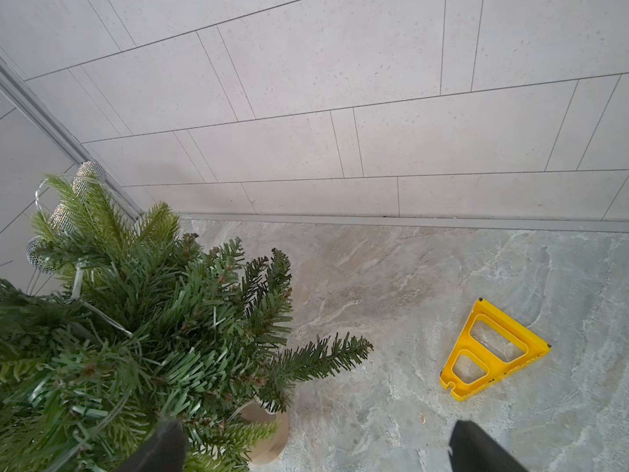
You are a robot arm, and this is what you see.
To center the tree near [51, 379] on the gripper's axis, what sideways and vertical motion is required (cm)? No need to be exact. left by 13 cm / down by 2 cm
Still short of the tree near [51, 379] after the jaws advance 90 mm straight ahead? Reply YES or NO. NO
